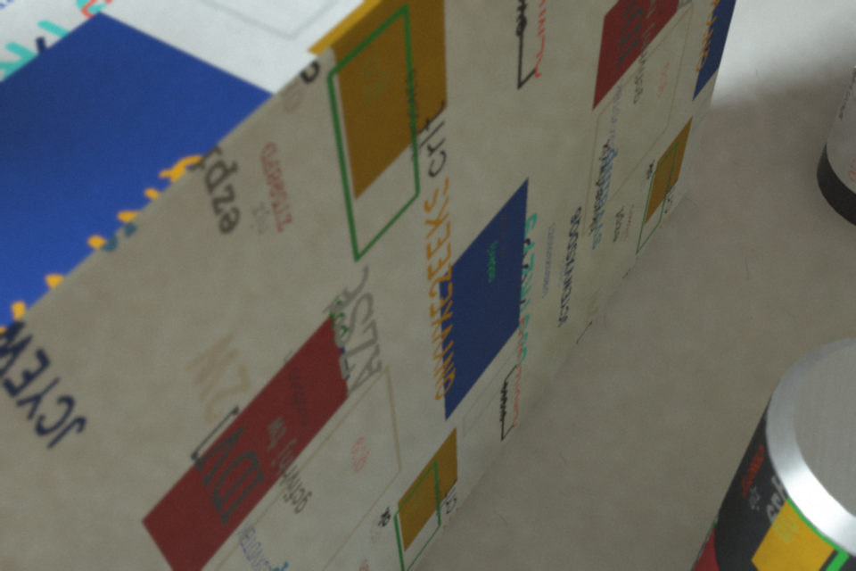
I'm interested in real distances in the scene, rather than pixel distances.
Give an estimate of the distance between the spot at pixel column 148, row 285 and the spot at pixel column 149, row 0. Don't use digits.
Answer: Two inches
How far into the scene is the spot at pixel column 175, row 180, counting from the camera? Don't use digits.
Answer: Five inches
which is deeper the spot at pixel column 70, row 221 or the spot at pixel column 149, row 0
Answer: The spot at pixel column 149, row 0
dist the spot at pixel column 523, row 88 to the spot at pixel column 70, row 221? Don't use digits.
Answer: Five inches
Which one is more in the foreground, the spot at pixel column 49, row 8 or the spot at pixel column 523, row 88?
Answer: The spot at pixel column 49, row 8
how far apart the spot at pixel column 743, row 484 and the spot at pixel column 175, row 180
Don't use digits.
Answer: Six inches
